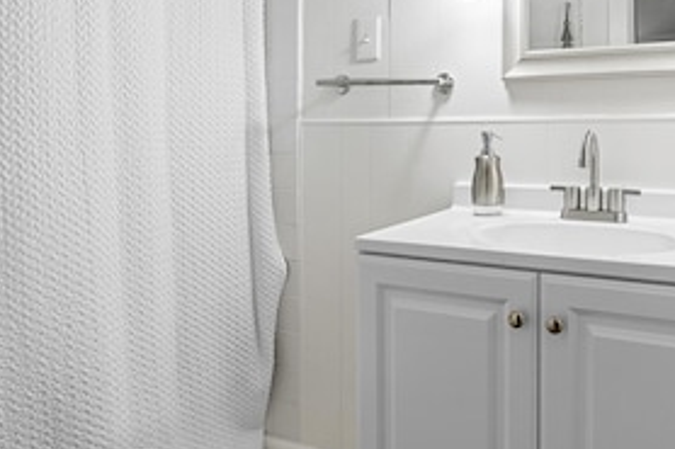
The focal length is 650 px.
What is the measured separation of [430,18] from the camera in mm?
1725

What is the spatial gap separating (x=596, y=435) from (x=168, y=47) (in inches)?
53.4

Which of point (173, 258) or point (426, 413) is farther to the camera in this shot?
point (173, 258)

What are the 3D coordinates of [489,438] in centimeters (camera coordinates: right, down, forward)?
(29, 38, 124)

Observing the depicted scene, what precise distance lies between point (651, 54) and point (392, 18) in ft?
2.43

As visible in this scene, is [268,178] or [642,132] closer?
[642,132]

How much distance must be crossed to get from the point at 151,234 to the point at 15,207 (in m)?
0.34

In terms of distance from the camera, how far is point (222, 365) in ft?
6.53

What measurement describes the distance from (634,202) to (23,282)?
4.41 ft

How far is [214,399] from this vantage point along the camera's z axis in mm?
1984

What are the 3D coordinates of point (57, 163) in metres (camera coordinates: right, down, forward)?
(-0.58, -0.15, 1.51)

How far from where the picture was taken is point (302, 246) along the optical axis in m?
2.08

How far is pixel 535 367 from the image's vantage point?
1.17 m

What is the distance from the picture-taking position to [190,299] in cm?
187

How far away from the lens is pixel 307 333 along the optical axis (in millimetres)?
2106

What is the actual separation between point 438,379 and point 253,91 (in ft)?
3.56

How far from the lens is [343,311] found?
201 centimetres

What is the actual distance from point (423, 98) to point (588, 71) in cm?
48

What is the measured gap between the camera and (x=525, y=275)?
3.78ft

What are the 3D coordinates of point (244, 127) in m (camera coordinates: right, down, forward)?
(-0.26, -0.30, 1.97)

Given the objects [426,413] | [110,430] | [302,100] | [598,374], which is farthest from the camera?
[302,100]

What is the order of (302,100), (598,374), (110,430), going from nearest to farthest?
(598,374)
(110,430)
(302,100)
